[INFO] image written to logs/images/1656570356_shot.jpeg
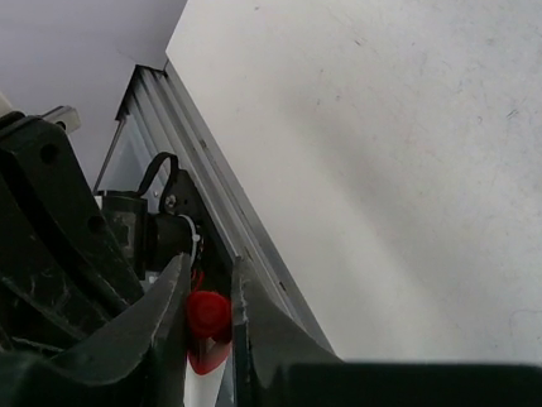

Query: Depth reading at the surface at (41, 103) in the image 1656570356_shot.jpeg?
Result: The surface at (41, 103) in the image 1656570356_shot.jpeg sits about 686 mm away.
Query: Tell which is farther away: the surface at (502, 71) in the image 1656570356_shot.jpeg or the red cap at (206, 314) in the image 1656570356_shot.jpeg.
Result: Farther: the surface at (502, 71) in the image 1656570356_shot.jpeg
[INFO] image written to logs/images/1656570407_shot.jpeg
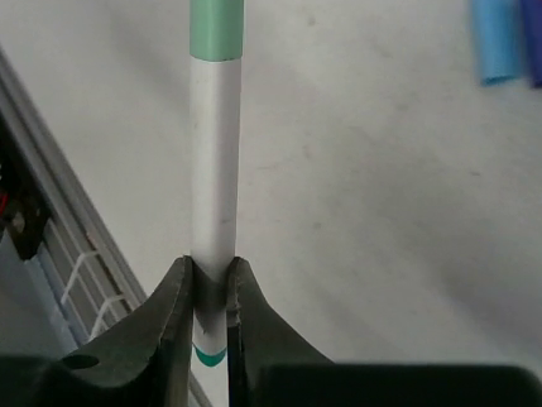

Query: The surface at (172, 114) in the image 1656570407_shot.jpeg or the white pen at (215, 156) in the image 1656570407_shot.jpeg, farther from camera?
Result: I think the surface at (172, 114) in the image 1656570407_shot.jpeg.
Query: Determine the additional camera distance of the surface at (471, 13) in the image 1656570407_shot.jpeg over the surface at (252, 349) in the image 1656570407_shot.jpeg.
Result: Around 96 mm deeper.
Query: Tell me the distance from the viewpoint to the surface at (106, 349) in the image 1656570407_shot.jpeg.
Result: Close to 77 mm.
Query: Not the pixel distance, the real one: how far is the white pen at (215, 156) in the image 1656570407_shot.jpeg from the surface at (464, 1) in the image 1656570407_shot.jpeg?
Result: My estimate is 115 mm.
